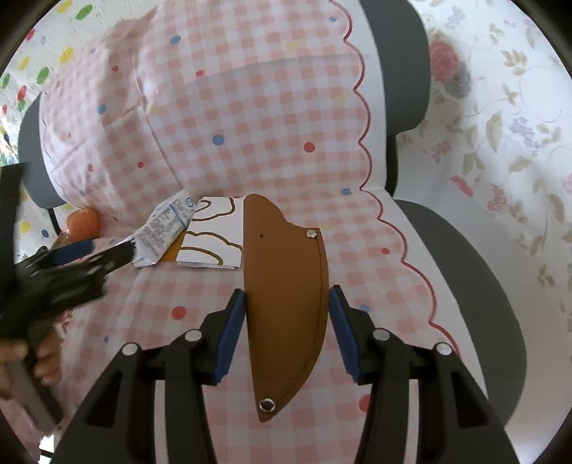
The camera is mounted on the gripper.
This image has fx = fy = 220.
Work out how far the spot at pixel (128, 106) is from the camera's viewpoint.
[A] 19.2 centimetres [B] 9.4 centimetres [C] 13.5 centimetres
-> [A]
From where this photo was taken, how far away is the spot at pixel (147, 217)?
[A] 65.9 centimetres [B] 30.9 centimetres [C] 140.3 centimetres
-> [B]
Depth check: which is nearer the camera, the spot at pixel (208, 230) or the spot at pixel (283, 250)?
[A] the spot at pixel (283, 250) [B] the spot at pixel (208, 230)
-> [A]
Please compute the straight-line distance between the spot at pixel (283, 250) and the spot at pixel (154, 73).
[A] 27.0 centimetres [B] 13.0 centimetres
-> [A]
